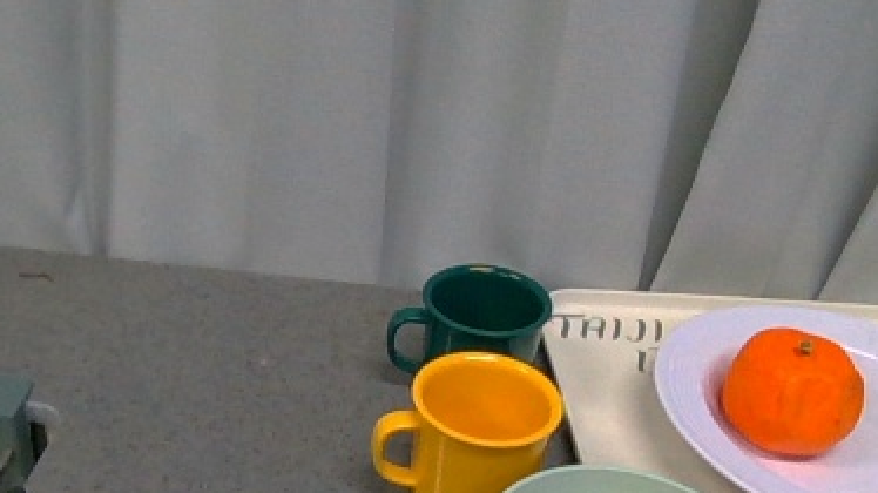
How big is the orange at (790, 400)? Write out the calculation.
Real size ≈ 7.2 cm
Opposite edges: (774, 451), (814, 333)
Apparent size = sqrt((814 - 774)^2 + (451 - 333)^2) = 125 px
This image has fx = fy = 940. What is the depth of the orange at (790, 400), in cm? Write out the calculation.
Depth = focal length * real size / apparent size = 940 * 7.2 / 125 = 54.1 cm
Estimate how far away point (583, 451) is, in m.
0.55
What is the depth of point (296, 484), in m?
0.52
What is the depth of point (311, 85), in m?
0.62
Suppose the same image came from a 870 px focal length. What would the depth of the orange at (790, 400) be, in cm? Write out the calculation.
Depth = focal length * real size / apparent size = 870 * 7.2 / 125 = 50.1 cm
